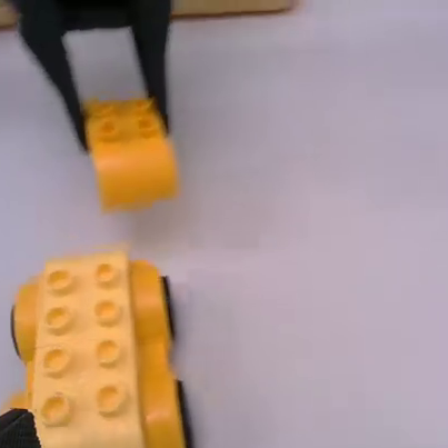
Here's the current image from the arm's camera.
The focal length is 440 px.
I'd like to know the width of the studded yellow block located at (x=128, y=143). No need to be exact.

0.03 metres

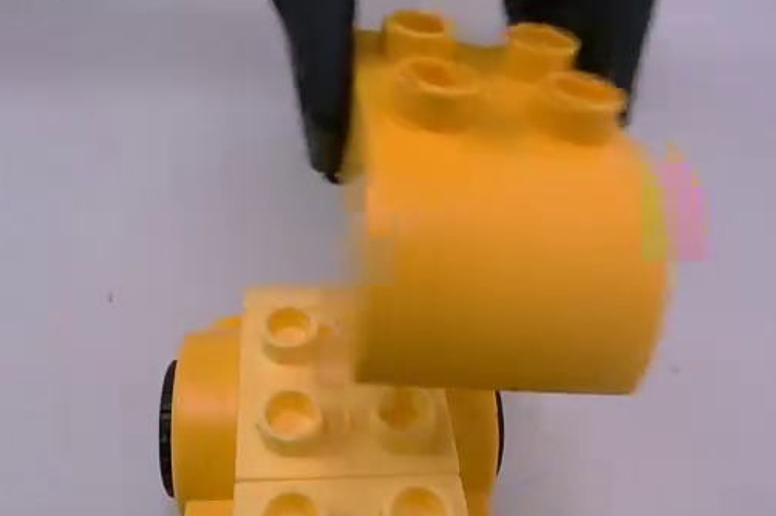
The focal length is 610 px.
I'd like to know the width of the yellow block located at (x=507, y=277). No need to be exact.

0.03 metres

